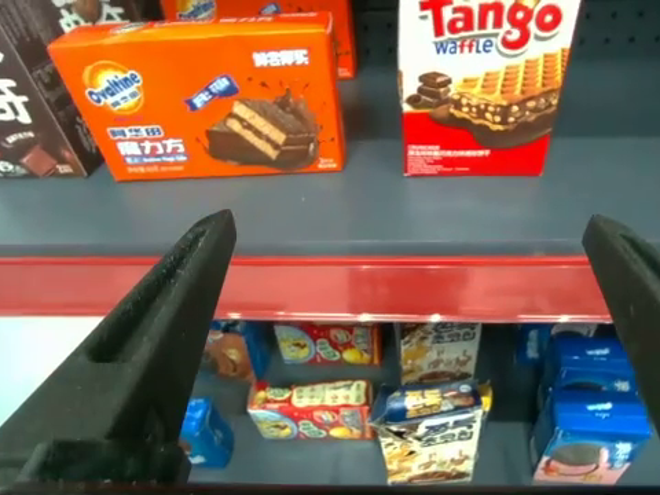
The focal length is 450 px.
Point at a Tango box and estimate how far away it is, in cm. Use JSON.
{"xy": [477, 83], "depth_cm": 27.3}
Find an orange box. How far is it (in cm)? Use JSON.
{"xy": [202, 96], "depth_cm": 29.5}
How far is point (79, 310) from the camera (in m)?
0.314
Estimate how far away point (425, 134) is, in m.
0.296
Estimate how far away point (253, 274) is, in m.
0.280
